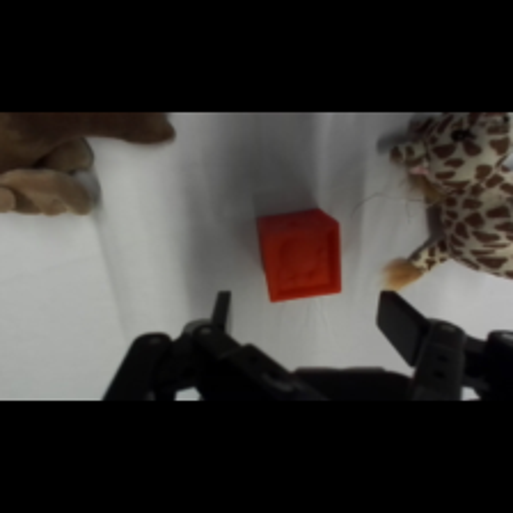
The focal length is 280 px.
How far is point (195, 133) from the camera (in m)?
0.219
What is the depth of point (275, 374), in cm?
7.8
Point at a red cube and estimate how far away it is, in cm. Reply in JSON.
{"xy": [298, 255], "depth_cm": 20.1}
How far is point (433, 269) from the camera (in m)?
0.266
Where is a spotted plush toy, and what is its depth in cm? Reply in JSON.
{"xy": [459, 188], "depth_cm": 20.0}
